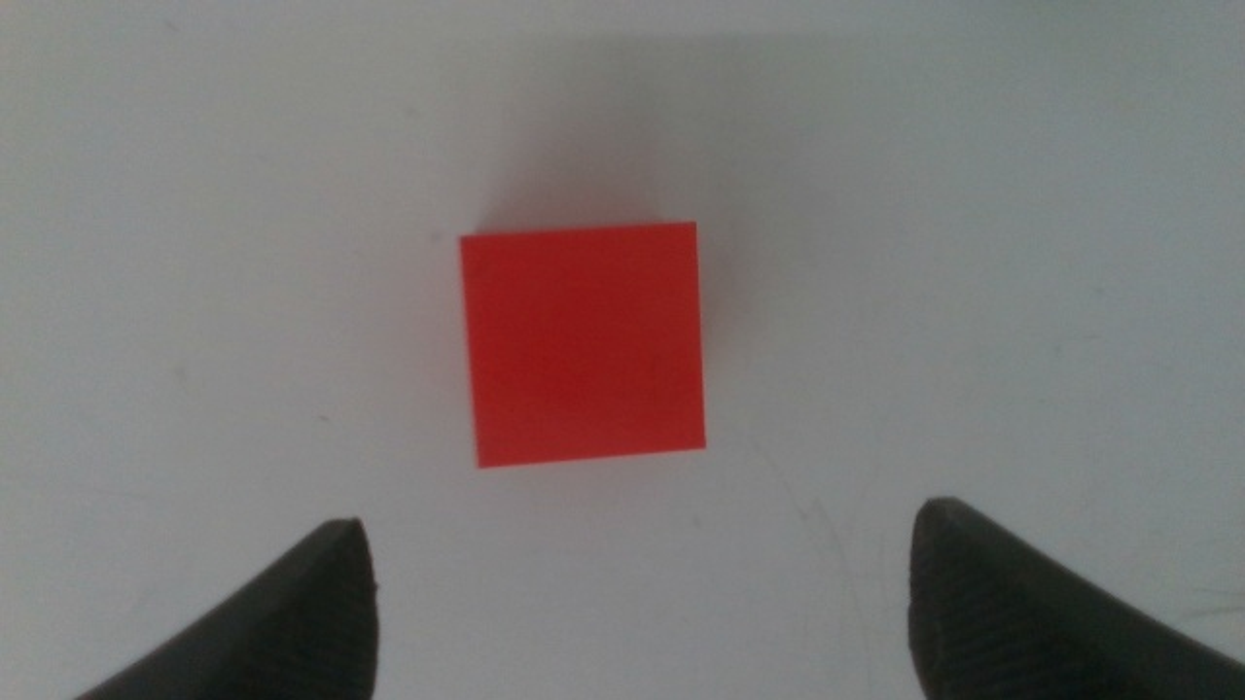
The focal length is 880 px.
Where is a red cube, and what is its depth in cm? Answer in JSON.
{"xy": [582, 341], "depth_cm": 18.0}
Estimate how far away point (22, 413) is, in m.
0.218
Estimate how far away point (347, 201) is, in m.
0.221
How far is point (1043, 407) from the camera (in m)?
0.250
